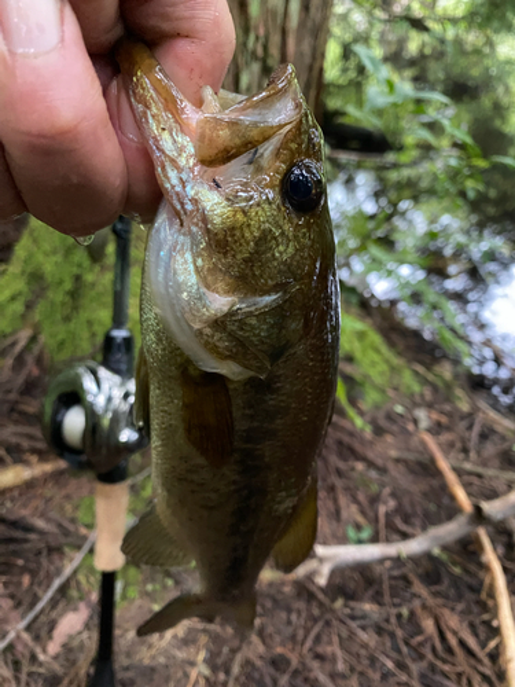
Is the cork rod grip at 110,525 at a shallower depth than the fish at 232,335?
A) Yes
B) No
B)
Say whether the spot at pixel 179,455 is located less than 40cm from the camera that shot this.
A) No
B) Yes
B)
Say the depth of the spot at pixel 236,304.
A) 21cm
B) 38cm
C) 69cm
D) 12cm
A)
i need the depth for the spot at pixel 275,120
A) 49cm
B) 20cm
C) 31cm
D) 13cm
B)
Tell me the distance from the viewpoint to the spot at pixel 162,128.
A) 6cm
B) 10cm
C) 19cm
C)
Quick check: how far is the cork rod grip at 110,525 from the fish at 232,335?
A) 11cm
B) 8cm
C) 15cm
C)
